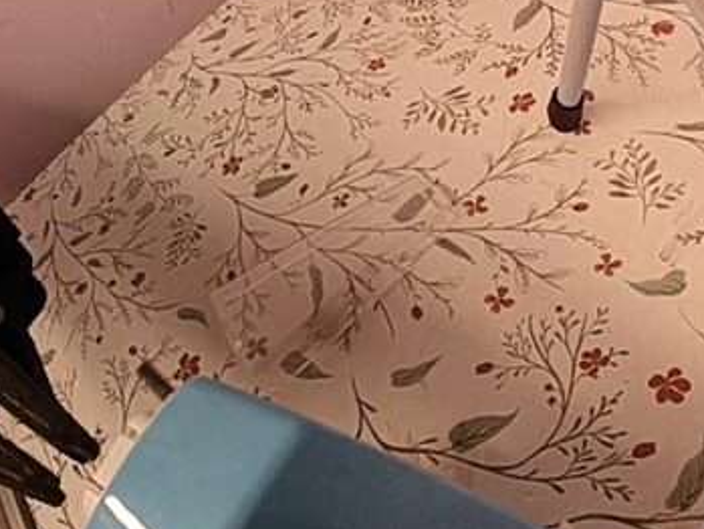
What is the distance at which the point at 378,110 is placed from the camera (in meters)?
0.449

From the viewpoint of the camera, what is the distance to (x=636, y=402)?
0.266 m

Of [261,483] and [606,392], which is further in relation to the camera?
[606,392]

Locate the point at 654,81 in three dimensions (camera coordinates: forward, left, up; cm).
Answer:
(36.1, -17.6, 10.2)

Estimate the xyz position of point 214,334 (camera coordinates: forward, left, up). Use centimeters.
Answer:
(39.0, 7.9, -4.0)

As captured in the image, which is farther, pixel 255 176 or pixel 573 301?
pixel 255 176

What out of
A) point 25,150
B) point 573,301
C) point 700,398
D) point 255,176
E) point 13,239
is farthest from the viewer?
point 25,150

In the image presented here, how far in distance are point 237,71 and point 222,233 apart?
0.188m

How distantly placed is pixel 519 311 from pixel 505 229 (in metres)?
0.050

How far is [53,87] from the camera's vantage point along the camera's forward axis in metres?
0.661

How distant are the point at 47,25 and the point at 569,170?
0.544 metres

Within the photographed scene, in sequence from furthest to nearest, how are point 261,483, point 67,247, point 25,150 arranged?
point 25,150
point 67,247
point 261,483

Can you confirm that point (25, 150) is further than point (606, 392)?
Yes

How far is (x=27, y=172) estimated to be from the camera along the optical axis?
2.238 ft

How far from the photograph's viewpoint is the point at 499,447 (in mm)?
281

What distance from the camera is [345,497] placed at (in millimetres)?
91

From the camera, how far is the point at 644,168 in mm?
332

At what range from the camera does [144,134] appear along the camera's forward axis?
0.570m

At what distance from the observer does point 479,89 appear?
419mm

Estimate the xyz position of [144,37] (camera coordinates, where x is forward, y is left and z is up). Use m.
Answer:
(0.701, 0.223, 0.250)

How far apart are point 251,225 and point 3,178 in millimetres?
392

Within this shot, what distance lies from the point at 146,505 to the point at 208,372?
0.292 meters

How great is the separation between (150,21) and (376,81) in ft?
1.171
